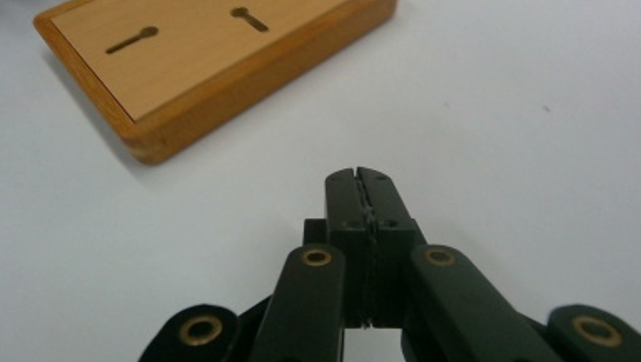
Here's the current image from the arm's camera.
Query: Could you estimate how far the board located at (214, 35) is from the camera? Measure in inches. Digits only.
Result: 7.1
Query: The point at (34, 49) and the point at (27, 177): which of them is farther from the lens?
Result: point at (34, 49)
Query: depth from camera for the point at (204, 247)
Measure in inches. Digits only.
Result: 5.7
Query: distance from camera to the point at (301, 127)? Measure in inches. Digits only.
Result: 6.9
